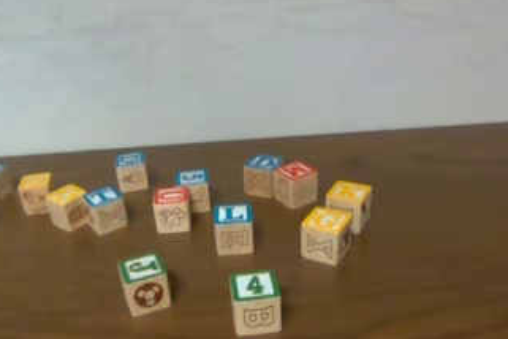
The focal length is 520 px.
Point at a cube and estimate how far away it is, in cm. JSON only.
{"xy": [328, 222], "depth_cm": 38.7}
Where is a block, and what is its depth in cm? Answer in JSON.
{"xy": [141, 271], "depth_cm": 36.3}
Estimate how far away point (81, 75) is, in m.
0.585
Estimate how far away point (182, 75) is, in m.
0.578
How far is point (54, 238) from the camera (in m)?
0.471
